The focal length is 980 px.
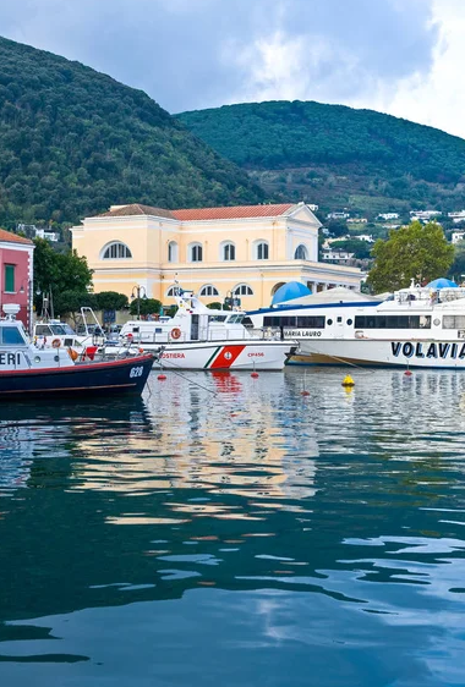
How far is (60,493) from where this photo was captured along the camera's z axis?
13.4 meters

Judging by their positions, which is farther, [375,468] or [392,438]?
[392,438]

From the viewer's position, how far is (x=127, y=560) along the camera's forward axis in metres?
9.70

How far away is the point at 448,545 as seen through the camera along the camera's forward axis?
10.5 meters

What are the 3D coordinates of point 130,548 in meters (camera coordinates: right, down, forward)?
(-1.07, 2.14, 10.23)

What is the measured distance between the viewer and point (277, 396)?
101 ft

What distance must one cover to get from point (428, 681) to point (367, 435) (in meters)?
13.8

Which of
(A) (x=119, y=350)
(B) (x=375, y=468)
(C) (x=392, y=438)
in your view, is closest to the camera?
(B) (x=375, y=468)

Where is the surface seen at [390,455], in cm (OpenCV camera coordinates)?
(283, 200, 1750)

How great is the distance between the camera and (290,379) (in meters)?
40.2

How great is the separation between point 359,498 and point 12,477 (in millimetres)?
5214

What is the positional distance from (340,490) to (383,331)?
3755 cm

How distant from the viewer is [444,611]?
26.8ft

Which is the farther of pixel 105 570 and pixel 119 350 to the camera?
pixel 119 350

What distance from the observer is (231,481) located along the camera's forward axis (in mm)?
14338

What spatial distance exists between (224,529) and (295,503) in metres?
1.86

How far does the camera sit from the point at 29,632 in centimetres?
759

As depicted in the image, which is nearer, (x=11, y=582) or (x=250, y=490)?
(x=11, y=582)

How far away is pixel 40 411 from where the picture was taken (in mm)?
24380

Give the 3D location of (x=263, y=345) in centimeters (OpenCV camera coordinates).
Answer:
(142, 8, 4453)

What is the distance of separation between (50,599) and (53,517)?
347 cm

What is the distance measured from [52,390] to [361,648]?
1992cm

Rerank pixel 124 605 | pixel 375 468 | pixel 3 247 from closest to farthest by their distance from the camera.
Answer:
pixel 124 605
pixel 375 468
pixel 3 247
